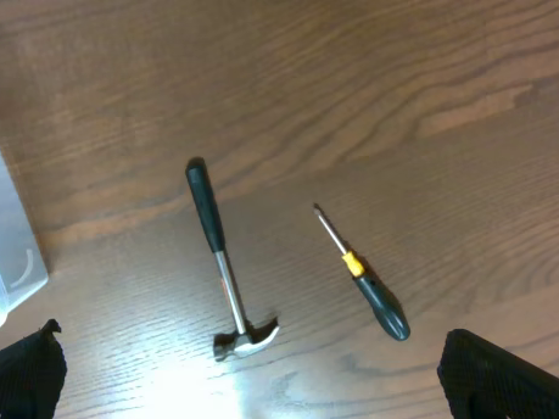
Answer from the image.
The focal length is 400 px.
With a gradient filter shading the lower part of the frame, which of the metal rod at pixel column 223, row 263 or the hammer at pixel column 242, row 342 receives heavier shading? the hammer
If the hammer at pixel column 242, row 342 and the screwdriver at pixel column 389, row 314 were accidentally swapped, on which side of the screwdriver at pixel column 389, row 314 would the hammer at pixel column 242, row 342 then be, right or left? right
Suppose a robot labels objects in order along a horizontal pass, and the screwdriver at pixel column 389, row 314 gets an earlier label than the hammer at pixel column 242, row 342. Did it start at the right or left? right
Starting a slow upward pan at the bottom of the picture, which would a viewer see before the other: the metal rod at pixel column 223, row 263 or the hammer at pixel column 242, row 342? the hammer
